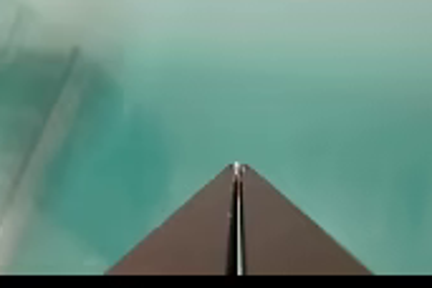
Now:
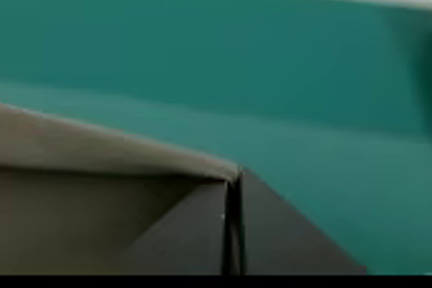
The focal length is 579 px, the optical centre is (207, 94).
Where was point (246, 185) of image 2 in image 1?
on the gripper
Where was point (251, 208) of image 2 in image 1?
on the gripper
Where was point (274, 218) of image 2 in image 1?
on the gripper
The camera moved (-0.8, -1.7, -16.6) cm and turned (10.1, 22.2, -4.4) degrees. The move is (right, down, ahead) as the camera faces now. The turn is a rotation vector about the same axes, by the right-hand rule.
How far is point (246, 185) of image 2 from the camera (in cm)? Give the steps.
Same point in image 1: it moves with the camera, so can't triangulate
Depth: about 15.0 cm
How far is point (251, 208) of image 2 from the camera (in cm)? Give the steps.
Same point in image 1: it moves with the camera, so can't triangulate
Depth: about 13.5 cm
